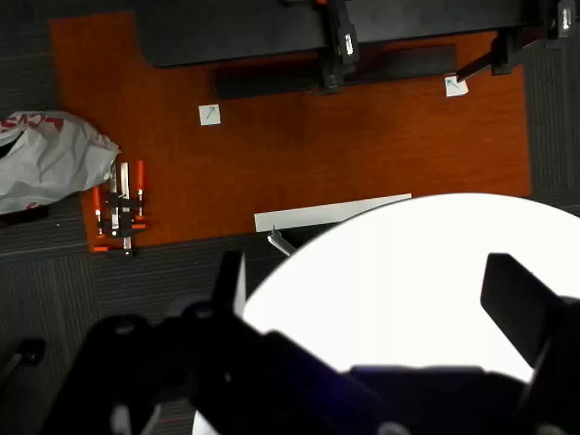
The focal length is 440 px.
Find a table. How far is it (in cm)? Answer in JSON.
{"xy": [433, 241], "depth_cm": 47.6}
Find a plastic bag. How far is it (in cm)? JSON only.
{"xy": [28, 163], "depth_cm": 89.6}
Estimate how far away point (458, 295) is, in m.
0.484
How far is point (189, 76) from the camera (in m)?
1.170
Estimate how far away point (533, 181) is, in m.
1.244
